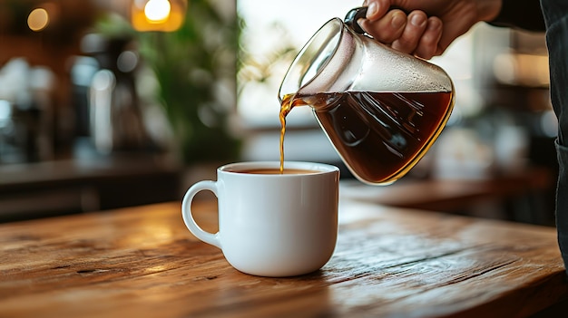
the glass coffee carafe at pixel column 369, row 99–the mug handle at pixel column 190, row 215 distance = 6.6 inches
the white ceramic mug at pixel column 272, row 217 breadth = 3.3 inches
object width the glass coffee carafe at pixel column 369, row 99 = 4.9 inches
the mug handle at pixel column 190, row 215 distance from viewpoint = 30.7 inches
